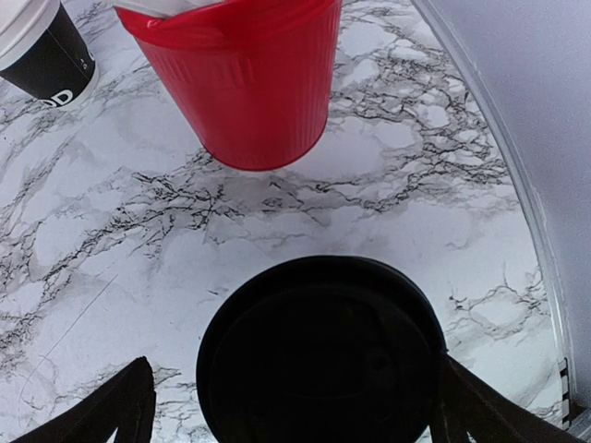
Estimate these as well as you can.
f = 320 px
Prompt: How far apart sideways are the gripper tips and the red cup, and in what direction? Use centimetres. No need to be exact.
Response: 2 centimeters to the left

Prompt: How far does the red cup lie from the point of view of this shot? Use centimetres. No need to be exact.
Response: approximately 11 centimeters

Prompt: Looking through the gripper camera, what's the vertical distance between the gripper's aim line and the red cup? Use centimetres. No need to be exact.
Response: 9 centimeters up

